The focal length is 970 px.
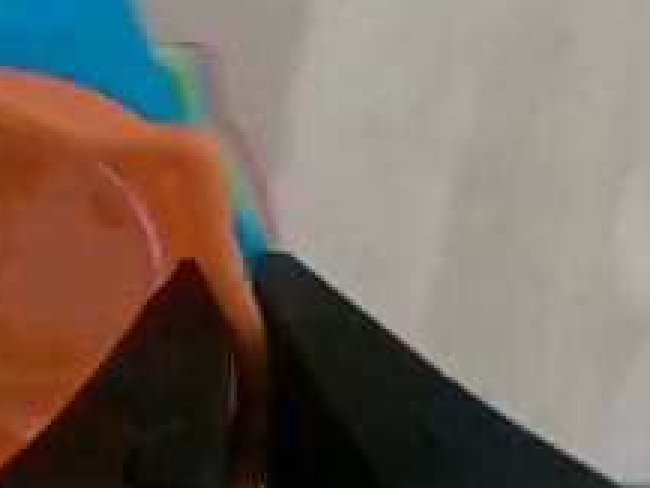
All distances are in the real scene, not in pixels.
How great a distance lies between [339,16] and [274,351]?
0.496 ft

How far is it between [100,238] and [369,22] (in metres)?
0.127

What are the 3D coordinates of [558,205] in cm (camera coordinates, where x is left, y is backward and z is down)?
(-5.6, -25.6, -1.1)

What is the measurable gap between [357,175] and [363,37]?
0.032m

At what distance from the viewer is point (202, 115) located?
8.28 inches

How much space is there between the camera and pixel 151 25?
0.664 ft

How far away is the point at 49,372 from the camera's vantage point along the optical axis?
0.120 meters

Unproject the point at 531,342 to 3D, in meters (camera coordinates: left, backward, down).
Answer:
(-0.049, -0.256, 0.023)

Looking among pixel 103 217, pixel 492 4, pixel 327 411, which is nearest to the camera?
pixel 327 411

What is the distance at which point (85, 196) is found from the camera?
115 millimetres

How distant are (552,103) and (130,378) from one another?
0.198 meters

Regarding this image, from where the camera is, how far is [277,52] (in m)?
0.217

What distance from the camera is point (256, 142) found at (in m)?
0.217

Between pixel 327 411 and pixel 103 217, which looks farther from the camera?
pixel 103 217

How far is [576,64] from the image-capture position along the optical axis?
0.255 m

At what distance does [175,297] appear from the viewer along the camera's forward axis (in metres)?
0.092

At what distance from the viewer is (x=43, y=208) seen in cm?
11.6

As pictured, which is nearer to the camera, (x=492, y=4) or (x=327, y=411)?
(x=327, y=411)

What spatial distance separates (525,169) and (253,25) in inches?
3.13

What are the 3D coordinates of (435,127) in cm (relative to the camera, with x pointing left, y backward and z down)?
(-2.5, -23.8, -2.8)

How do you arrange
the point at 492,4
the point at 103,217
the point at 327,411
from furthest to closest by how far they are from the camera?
the point at 492,4 > the point at 103,217 > the point at 327,411
